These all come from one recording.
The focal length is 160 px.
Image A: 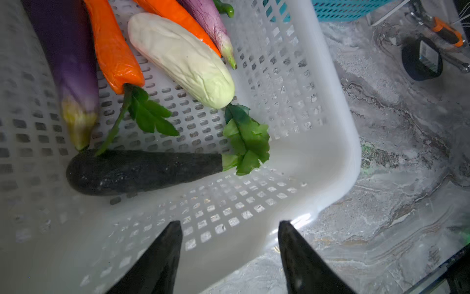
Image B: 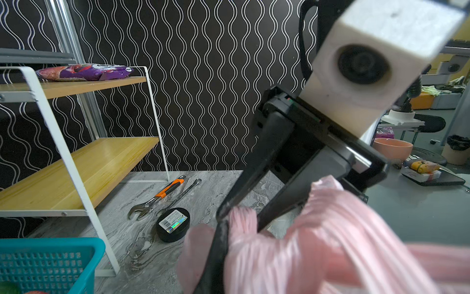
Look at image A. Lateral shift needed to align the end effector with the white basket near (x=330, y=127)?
right by 9.1 centimeters
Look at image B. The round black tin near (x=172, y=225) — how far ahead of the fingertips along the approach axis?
20.9 centimeters
